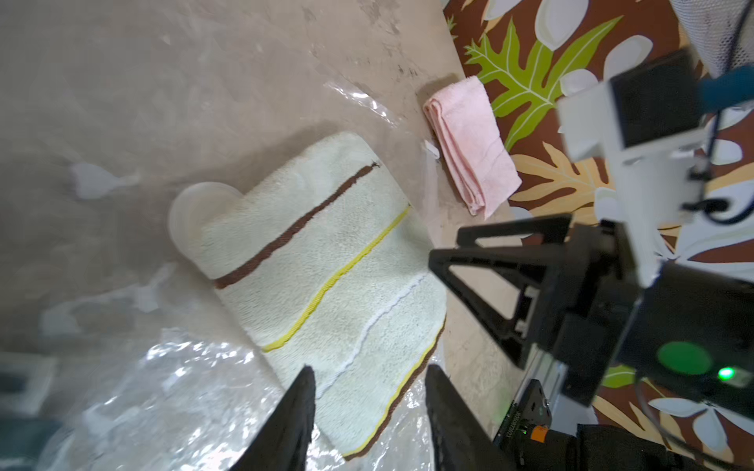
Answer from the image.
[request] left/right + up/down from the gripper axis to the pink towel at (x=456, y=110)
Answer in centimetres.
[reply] Move the gripper 12.2 centimetres right and 6.1 centimetres up.
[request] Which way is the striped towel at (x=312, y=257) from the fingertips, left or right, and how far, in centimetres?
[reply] Estimate: 4.4 centimetres left.
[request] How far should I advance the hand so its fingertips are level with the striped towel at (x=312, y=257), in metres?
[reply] 0.096 metres ahead.
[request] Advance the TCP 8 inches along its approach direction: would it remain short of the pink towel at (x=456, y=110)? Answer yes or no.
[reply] Yes.
